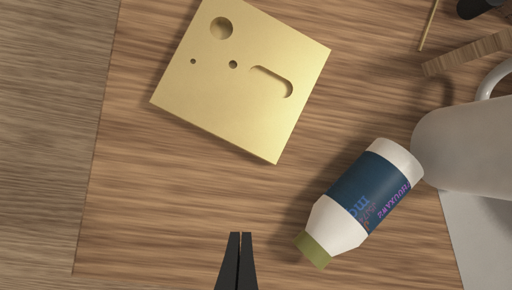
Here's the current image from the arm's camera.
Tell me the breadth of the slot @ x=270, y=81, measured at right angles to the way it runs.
15 millimetres
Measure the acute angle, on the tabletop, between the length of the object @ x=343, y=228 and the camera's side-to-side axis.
44 degrees
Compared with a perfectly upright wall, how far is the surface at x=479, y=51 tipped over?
0 degrees
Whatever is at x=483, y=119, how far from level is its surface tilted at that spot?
90 degrees
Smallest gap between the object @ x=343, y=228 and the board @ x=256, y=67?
42 millimetres
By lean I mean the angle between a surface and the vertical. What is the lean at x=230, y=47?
90 degrees
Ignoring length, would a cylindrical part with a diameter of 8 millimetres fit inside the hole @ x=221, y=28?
yes
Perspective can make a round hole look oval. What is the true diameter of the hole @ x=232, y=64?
7 millimetres
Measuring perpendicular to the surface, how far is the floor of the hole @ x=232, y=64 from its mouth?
8 millimetres
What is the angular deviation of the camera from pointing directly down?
8 degrees
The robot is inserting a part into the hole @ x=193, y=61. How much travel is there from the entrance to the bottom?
5 millimetres
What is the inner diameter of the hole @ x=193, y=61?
4 millimetres
